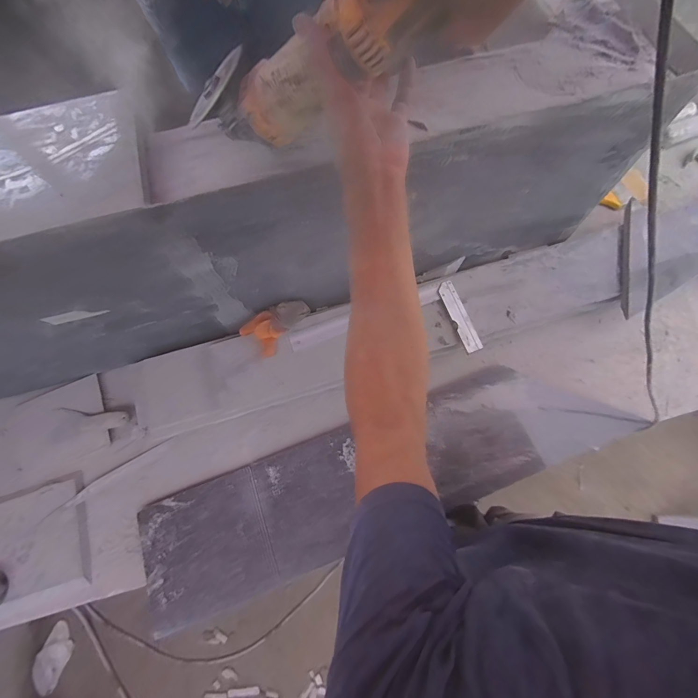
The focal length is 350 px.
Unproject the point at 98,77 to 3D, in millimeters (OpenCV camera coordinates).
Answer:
(-357, -387, 496)

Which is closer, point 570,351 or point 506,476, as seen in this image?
point 506,476

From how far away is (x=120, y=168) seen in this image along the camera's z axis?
44.2cm

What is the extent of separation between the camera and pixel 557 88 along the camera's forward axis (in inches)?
19.52

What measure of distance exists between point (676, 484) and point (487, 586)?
1.771 meters

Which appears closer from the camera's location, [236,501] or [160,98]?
[160,98]

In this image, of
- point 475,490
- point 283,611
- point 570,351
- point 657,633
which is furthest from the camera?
point 283,611

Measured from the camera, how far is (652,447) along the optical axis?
1.466m

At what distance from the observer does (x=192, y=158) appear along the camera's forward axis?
475 mm

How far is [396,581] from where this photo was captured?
0.210 meters

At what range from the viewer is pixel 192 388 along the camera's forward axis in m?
0.695

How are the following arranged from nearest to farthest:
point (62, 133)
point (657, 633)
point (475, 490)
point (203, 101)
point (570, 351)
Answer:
point (657, 633), point (203, 101), point (62, 133), point (475, 490), point (570, 351)

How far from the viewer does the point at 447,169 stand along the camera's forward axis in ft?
1.658

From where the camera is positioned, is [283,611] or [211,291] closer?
[211,291]

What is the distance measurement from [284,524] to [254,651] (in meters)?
1.040

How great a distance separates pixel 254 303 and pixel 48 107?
1.323 ft

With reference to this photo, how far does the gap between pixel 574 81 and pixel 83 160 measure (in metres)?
0.682

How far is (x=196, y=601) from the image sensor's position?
24.93 inches

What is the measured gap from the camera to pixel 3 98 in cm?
48.0

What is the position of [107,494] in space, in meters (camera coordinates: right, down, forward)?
(-0.497, 0.300, 0.714)

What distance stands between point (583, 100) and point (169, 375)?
32.45 inches

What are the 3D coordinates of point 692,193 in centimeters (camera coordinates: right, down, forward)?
(92.6, -41.8, 93.6)

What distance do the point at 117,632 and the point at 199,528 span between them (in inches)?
46.03
